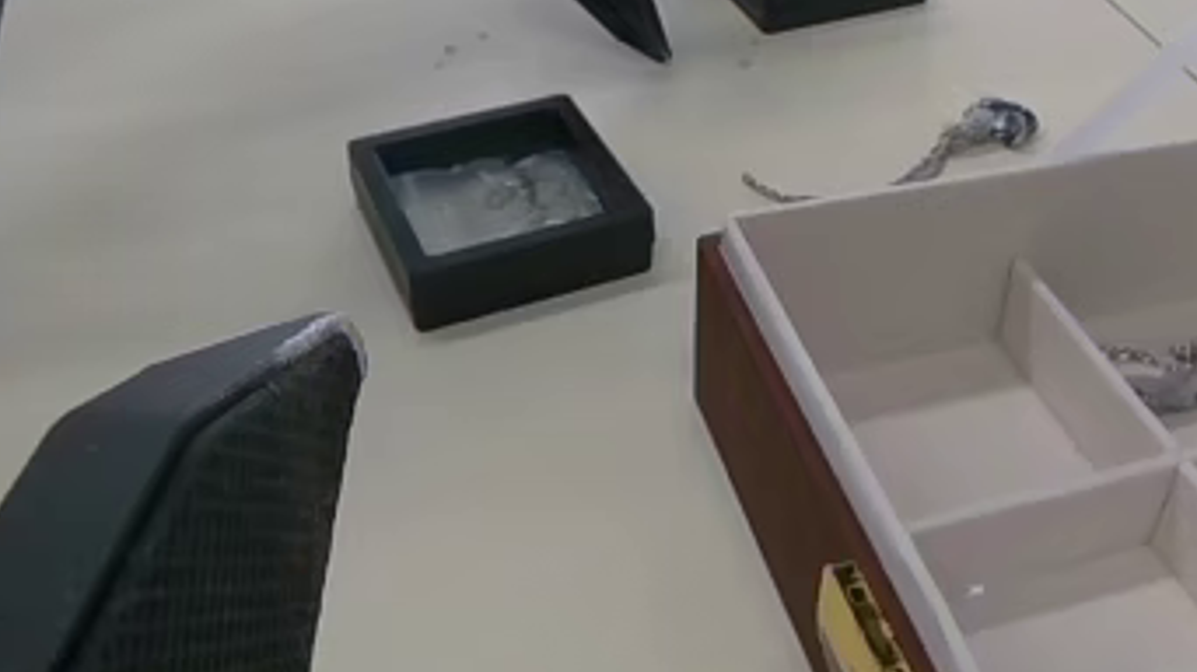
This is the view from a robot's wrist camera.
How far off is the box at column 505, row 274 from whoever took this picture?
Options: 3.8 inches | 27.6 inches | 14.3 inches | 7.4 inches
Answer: 14.3 inches
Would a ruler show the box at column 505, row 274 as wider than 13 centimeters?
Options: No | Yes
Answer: No
